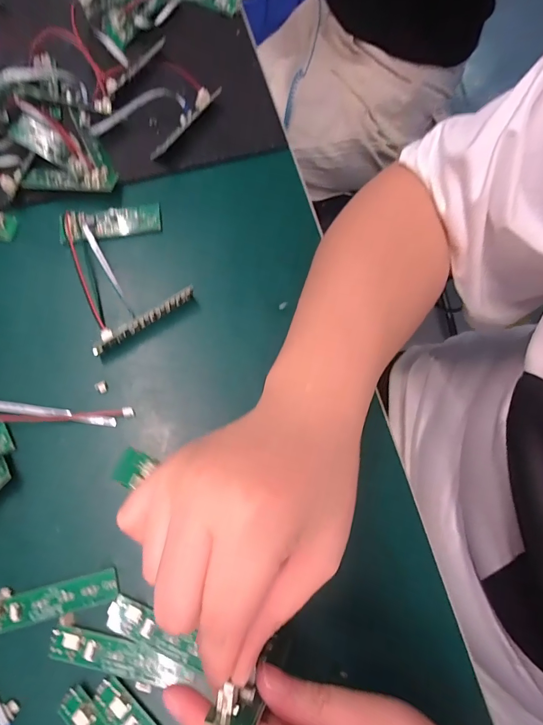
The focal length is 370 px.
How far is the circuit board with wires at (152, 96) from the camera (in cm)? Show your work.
Edges: (90, 131), (221, 87)
True span ≈ 12.0 cm
Apparent span = √((221 - 90)² + (131 - 87)²) = 138 px
Distance from the camera = focal length × true span / apparent span = 370 × 12.0 / 138 = 32.2 cm
